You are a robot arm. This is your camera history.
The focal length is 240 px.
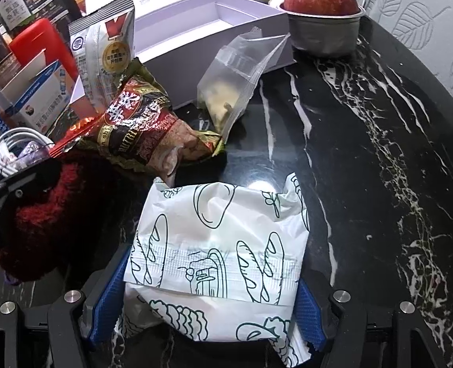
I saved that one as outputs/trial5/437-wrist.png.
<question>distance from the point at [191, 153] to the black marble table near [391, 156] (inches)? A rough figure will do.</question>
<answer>approximately 5 inches</answer>
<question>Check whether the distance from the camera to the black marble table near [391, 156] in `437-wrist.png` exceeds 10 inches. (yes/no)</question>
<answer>no</answer>
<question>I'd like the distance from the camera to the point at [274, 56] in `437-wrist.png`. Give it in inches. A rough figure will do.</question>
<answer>approximately 6 inches</answer>
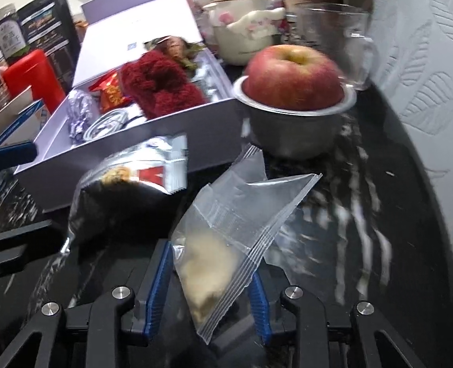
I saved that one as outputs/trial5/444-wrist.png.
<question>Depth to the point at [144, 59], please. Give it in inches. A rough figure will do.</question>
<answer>approximately 8 inches</answer>
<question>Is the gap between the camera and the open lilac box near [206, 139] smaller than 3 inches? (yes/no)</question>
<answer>no</answer>
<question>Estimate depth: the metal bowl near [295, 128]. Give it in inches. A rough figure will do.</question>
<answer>approximately 6 inches</answer>
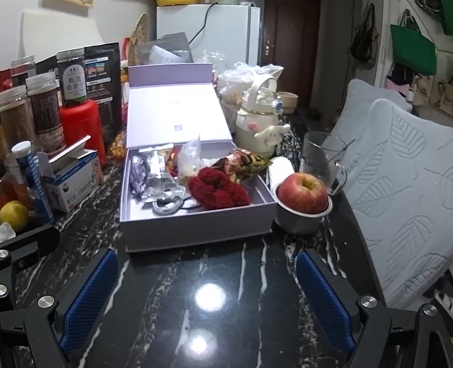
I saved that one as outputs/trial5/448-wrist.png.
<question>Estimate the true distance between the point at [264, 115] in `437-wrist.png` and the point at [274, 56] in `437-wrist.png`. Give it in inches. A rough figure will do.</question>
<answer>approximately 2 inches</answer>
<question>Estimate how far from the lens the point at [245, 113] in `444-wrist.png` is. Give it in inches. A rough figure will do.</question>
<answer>approximately 7 inches</answer>
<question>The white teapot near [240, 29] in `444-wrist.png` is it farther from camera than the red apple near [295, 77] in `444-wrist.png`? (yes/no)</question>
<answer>yes</answer>
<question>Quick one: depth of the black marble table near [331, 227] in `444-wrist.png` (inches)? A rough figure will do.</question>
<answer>approximately 6 inches</answer>
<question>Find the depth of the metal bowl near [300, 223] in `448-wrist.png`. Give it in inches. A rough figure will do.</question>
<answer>approximately 13 inches</answer>
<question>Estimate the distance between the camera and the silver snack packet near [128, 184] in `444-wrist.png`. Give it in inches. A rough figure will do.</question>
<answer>approximately 6 inches</answer>
